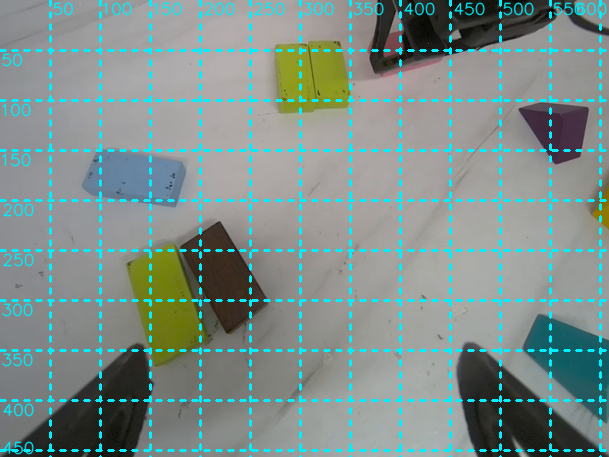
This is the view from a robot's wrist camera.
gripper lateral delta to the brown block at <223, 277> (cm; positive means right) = -4.9
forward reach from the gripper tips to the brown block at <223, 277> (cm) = 9.2
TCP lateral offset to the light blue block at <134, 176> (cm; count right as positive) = -11.6
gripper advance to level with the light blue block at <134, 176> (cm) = 13.9
